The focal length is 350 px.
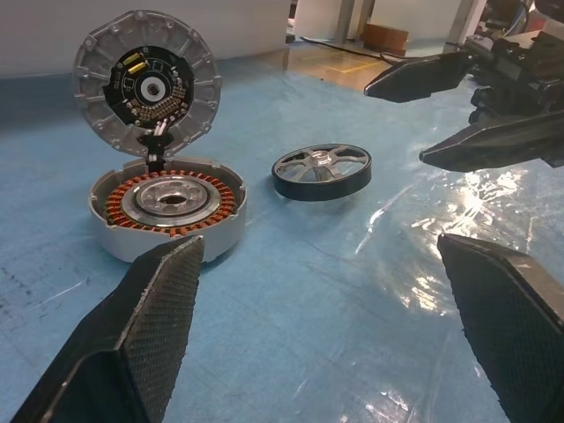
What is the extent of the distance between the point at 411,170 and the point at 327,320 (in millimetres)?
229

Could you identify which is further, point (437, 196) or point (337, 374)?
point (437, 196)

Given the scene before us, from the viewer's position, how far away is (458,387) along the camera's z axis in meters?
0.16

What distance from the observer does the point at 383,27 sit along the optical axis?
1.02 m

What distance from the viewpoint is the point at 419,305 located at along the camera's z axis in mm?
203

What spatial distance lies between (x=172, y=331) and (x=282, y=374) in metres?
0.10

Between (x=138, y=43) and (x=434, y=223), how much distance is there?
24.8cm

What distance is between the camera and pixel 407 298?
0.21 metres

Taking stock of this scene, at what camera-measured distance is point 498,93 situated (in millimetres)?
215

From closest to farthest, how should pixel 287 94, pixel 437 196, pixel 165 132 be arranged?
pixel 165 132
pixel 437 196
pixel 287 94

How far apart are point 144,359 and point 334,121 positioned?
438 millimetres

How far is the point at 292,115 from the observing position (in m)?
0.47

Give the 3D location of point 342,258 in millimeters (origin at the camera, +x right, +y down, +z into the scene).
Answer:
(38, 28, 229)

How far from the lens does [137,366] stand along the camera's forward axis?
6.2 centimetres

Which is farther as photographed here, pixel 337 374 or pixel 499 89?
pixel 499 89

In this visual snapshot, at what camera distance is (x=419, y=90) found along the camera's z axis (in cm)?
23.5

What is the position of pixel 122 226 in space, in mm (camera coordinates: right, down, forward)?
(-88, 5, 188)

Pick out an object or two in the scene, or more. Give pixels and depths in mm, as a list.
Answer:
- motor housing (167, 212): 201 mm
- spoked rotor (322, 172): 277 mm
- lid (145, 83): 220 mm
